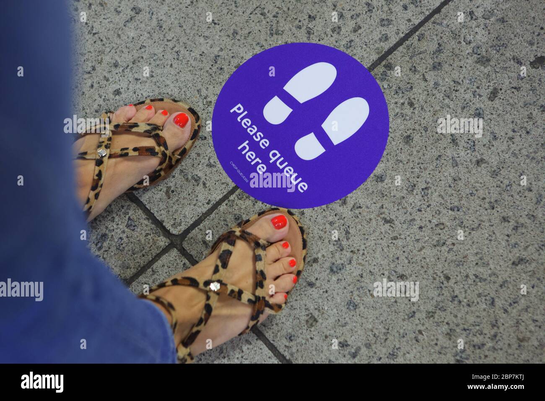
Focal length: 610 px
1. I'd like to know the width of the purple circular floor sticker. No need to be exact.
21 centimetres
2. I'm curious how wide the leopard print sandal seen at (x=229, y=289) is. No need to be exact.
10 centimetres
